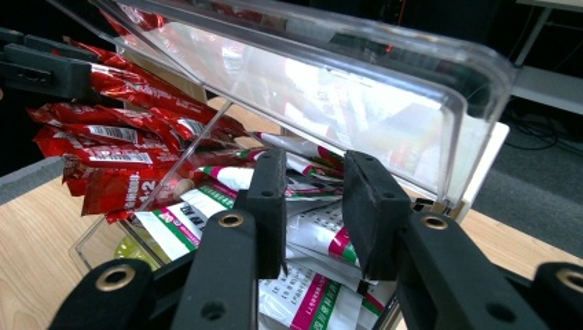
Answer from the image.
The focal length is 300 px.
Which is nearer to the camera, would you say: pixel 516,205 or the silver-white packets seen at 303,238? Answer: The silver-white packets seen at 303,238.
Give the range difference of pixel 517,206 relative to pixel 420,303. Answer: 119.8 centimetres.
How far away from the viewer does pixel 37,316 sit? Answer: 31.9 centimetres.
